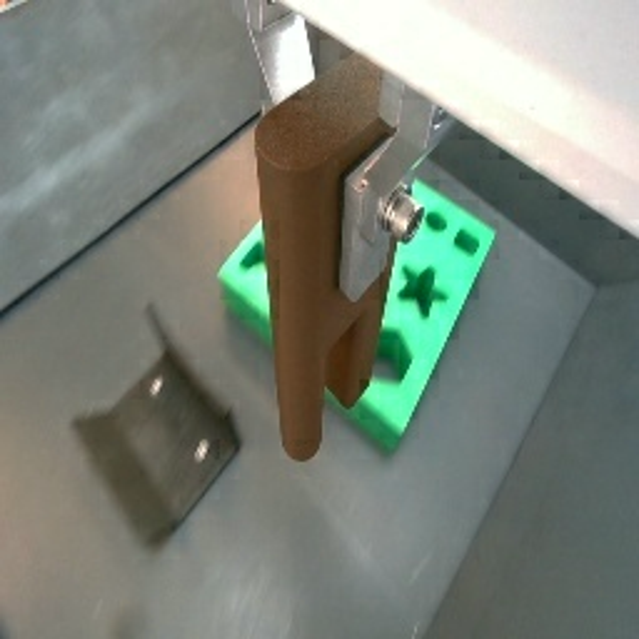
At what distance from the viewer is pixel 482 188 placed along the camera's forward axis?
540 mm

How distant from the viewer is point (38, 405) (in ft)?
1.335

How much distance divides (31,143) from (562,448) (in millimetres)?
630

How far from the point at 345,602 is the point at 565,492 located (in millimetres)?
205

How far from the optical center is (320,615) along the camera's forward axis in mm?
336

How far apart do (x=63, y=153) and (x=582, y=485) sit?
61.5 cm

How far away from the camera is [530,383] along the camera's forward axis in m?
0.432

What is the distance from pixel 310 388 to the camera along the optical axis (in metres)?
0.173

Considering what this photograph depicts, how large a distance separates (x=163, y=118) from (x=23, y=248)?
0.213 metres

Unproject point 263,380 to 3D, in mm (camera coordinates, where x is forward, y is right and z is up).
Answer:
(425, -53, -50)

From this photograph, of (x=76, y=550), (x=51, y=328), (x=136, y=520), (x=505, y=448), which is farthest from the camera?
(x=51, y=328)

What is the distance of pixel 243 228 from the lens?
0.515 metres

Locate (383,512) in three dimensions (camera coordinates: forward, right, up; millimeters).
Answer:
(372, 68, -139)

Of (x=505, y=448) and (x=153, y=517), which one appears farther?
(x=505, y=448)

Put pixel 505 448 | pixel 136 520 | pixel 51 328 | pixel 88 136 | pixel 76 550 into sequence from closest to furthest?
pixel 136 520 → pixel 76 550 → pixel 505 448 → pixel 51 328 → pixel 88 136

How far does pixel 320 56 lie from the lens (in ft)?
2.106

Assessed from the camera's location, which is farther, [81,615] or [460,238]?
[460,238]

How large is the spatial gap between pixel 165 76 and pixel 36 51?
0.484 ft

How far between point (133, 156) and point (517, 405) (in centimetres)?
52.5

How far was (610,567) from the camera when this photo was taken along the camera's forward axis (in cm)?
28.0

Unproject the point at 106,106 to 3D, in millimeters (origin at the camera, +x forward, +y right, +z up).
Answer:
(497, -265, 206)

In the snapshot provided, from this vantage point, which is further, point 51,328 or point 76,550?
point 51,328

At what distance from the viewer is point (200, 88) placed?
1.834ft
